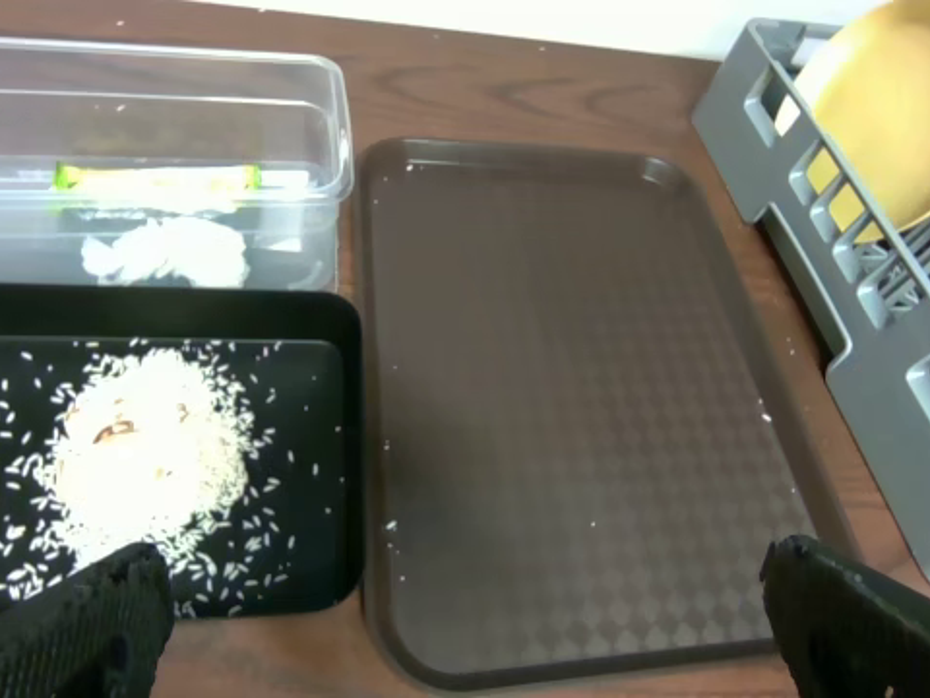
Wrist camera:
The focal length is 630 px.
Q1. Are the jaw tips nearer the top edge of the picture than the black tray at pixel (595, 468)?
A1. No.

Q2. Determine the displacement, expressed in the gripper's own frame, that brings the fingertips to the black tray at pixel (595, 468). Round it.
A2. Using the gripper's own axes, the move from the fingertips to the black tray at pixel (595, 468) is 8 centimeters right, 17 centimeters down and 25 centimeters forward.

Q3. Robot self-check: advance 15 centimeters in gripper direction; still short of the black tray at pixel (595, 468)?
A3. yes

